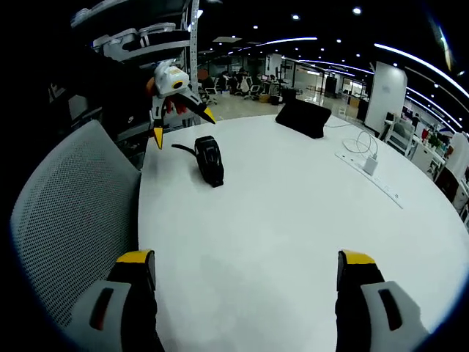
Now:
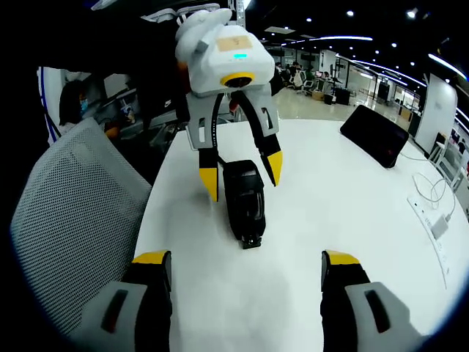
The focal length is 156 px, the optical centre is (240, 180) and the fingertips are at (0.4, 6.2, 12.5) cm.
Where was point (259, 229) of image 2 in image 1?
[220, 172]
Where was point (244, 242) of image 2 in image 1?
[212, 183]
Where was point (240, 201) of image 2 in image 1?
[207, 153]
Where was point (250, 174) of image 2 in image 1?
[210, 140]
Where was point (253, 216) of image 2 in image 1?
[216, 162]
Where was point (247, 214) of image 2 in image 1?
[211, 159]
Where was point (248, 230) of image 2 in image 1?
[214, 174]
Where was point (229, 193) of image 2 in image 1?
[200, 151]
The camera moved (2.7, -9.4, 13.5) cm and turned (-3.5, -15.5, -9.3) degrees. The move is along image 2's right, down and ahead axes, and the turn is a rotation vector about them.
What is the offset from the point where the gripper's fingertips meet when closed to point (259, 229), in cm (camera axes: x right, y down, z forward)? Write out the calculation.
Match in image 1: (220, 172)
Lens distortion: small
Corrected for the turn = (220, 172) rotated by (3.5, 15.5, 9.3) degrees = (265, 163)
Disparity in y = 163 - 229 = -66 px
Pixels from centre = 163 - 180 = -17 px
Depth = (focal length * move down - pixels from centre * move ahead) / disparity = (156 * (-9.4) - (-17) * 13.5) / (-66) = (-1466.4 - (-229.5)) / (-66) = -1236.9 / (-66) = 18.7 cm
Right of the camera ≈ 2.3 cm
Down from the camera ≈ 6.2 cm
Offset = (right, down, depth) - fingertips = (2.3, 6.2, 18.7) - (0.4, 6.2, 12.5) = (1.9, 0.0, 6.2) cm
Would the fingertips close on that exact spot? no
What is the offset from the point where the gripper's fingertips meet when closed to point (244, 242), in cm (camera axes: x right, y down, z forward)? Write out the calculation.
Match in image 1: (212, 183)
Lens distortion: small
Corrected for the turn = (212, 183) rotated by (3.5, 15.5, 9.3) degrees = (255, 172)
Disparity in y = 172 - 242 = -70 px
Pixels from centre = 172 - 180 = -8 px
Depth = (focal length * move down - pixels from centre * move ahead) / disparity = (156 * (-9.4) - (-8) * 13.5) / (-70) = (-1466.4 - (-108)) / (-70) = -1358.4 / (-70) = 19.4 cm
Right of the camera ≈ 0.4 cm
Down from the camera ≈ 8.2 cm
Offset = (right, down, depth) - fingertips = (0.4, 8.2, 19.4) - (0.4, 6.2, 12.5) = (0.0, 2.0, 6.9) cm
Would the fingertips close on that exact spot? no
